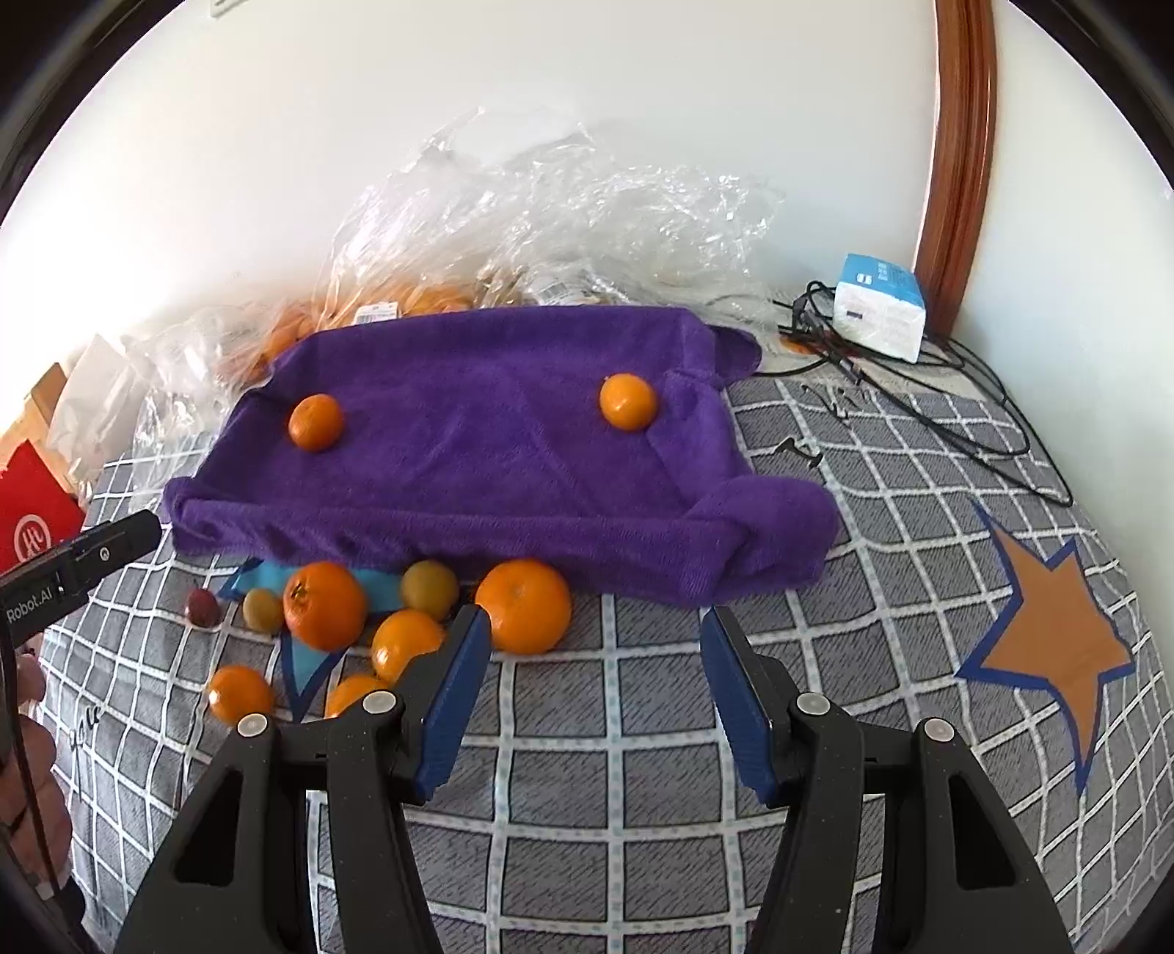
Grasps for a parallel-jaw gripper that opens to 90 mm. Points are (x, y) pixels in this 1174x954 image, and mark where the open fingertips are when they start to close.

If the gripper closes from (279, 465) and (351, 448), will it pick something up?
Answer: No

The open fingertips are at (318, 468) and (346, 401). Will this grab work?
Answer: Yes

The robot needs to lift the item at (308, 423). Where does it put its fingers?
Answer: [[286, 458], [357, 410]]

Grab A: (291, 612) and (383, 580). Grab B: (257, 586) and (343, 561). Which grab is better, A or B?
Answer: A

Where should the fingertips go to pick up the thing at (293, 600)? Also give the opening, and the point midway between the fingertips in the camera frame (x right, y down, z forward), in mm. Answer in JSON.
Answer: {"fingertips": [[280, 627], [397, 597]], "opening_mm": 69, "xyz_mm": [-123, 54, 184]}

